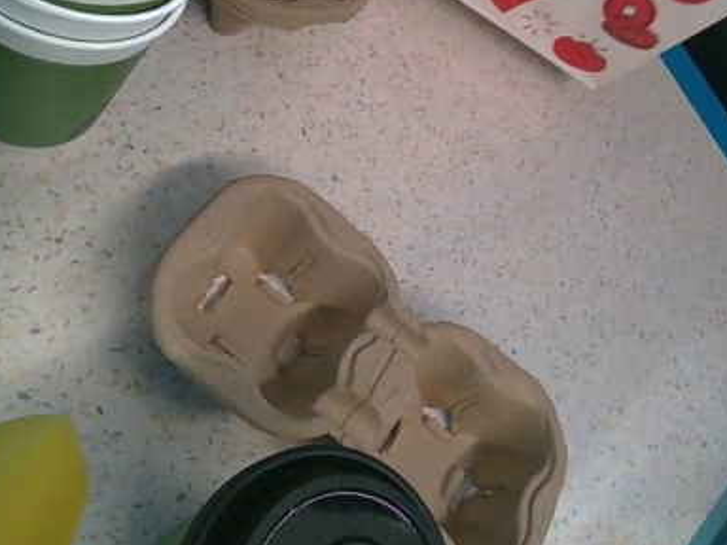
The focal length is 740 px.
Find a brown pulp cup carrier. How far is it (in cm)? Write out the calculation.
Position in the image: (279, 311)
Edges: (184, 229), (547, 524)
Apparent size = √((547 − 184)² + (524 − 229)²) = 468 px
True size ≈ 21.0 cm
Distance = focal length × true size / apparent size = 740 × 21.0 / 468 = 33.2 cm
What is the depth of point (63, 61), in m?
0.251
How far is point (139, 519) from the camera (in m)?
0.290
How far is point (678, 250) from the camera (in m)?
0.556
